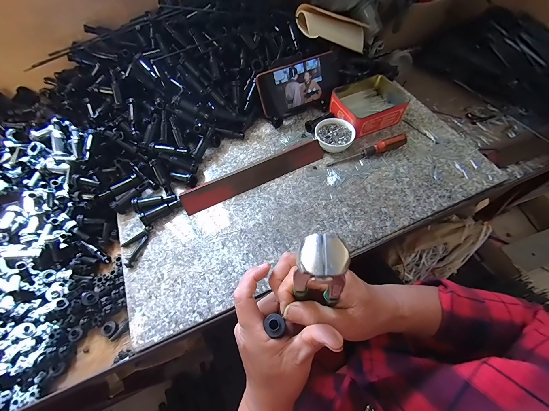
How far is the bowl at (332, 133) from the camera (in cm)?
43.7
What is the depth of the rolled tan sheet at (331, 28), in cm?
52.1
